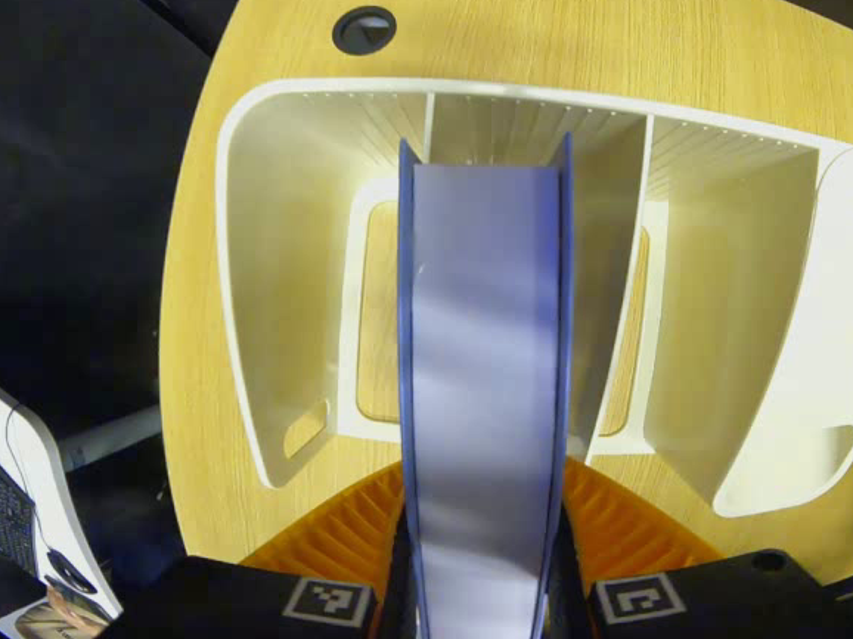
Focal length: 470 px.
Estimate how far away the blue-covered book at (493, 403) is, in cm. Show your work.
Real size ≈ 3.9 cm
Edges: (398, 402), (568, 404)
Apparent size = √((568 − 398)² + (404 − 402)²) = 170 px
Depth = focal length × real size ÷ apparent size = 470 × 3.9 ÷ 170 = 10.8 cm
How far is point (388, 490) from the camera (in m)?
0.119
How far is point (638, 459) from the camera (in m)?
0.352
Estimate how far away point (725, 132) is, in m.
0.159
